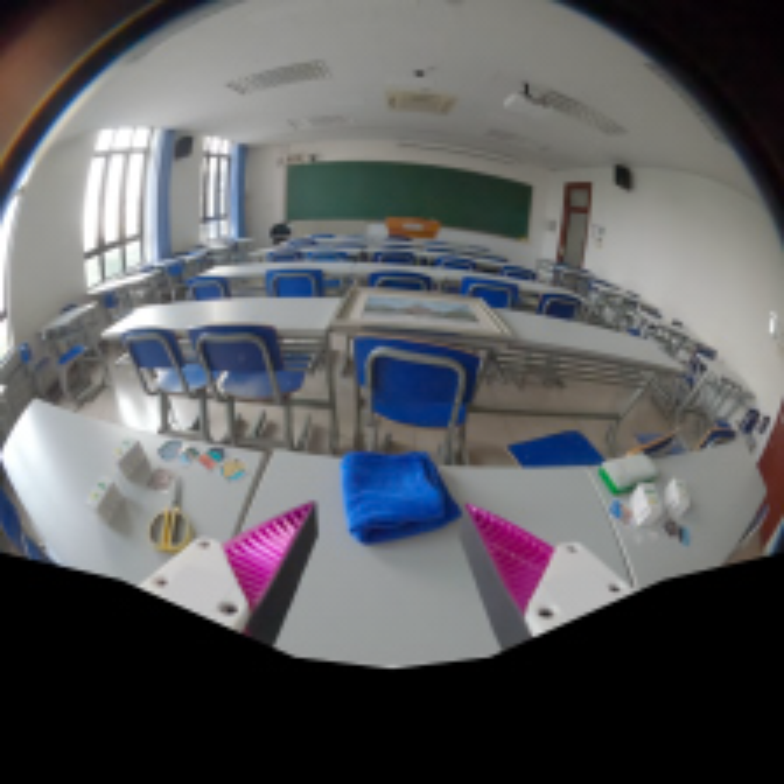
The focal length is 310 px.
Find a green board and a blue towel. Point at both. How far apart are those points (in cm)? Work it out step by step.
Green board: pixel (316, 190), depth ≈ 547.3 cm
Blue towel: pixel (386, 495), depth ≈ 40.6 cm
Gap in the image plane ≈ 478.4 cm
Depth gap = 547.3 - 40.6 = 506.7 cm
Total distance = √(gap in the image plane² + depth gap²) = √(478.4² + 506.7²) = 696.9 cm
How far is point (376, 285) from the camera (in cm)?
172.8
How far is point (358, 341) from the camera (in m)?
0.92
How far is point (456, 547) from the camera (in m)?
0.38
